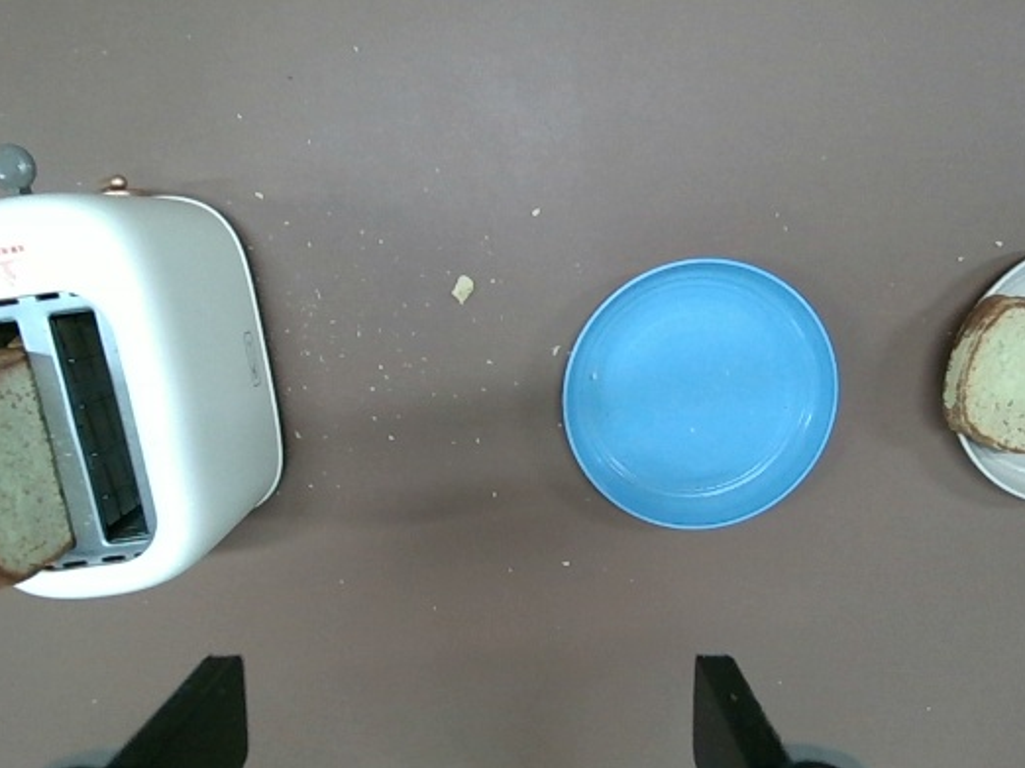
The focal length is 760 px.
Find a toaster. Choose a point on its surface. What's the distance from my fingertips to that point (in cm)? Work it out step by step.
Where the fingertips would meet: pixel (472, 671), depth ≈ 16.4 cm
Toaster: pixel (118, 285), depth ≈ 39.2 cm
Forward = object depth - fingertip depth = 39.2 - 16.4 = 22.8 cm
Right of the fingertips ≈ -19.8 cm
Down from the fingertips ≈ -11.3 cm
Distance = √(forward² + right² + down²) = √(22.8² + (-19.8)² + (-11.3)²) = 32.2 cm
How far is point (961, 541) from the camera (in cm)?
59.4
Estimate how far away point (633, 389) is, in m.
0.563
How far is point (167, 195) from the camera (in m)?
0.532
